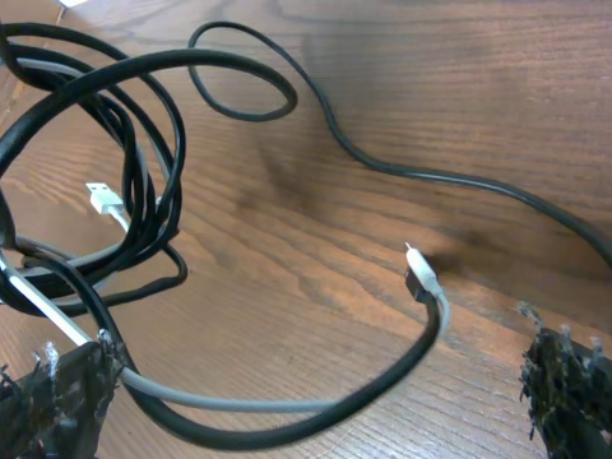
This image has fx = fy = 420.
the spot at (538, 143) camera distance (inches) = 8.3
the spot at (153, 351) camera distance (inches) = 12.3
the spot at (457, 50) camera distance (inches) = 10.2
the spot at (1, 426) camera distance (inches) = 2.5
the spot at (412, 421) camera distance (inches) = 7.8
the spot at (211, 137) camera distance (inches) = 14.5
